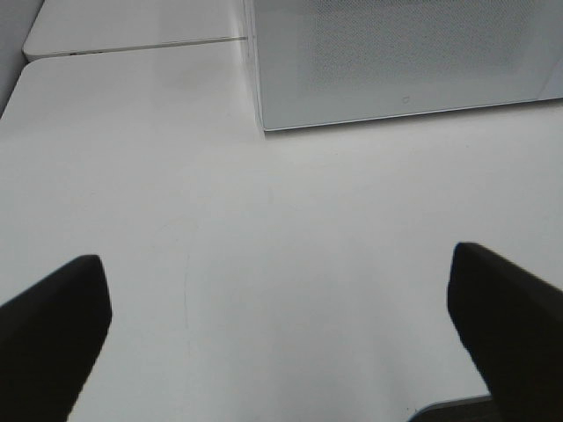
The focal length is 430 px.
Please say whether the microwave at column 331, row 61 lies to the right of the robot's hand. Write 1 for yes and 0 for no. 1
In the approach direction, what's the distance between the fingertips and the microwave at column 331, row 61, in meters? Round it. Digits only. 0.39
